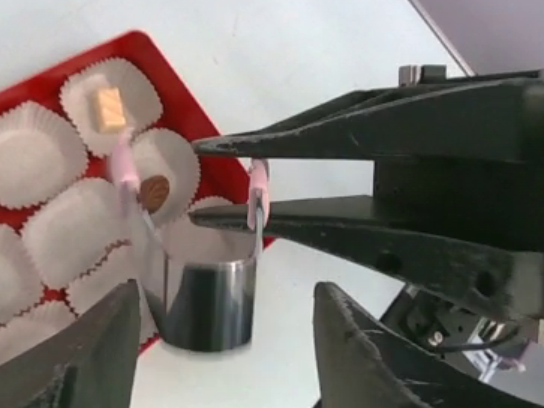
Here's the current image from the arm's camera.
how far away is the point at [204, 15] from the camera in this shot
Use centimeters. 56.5
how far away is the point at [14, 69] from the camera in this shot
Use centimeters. 45.4
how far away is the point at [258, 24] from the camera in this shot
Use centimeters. 59.7
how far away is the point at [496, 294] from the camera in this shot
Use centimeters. 16.9
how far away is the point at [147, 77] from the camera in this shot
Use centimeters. 48.0
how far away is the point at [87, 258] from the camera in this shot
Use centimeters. 42.5
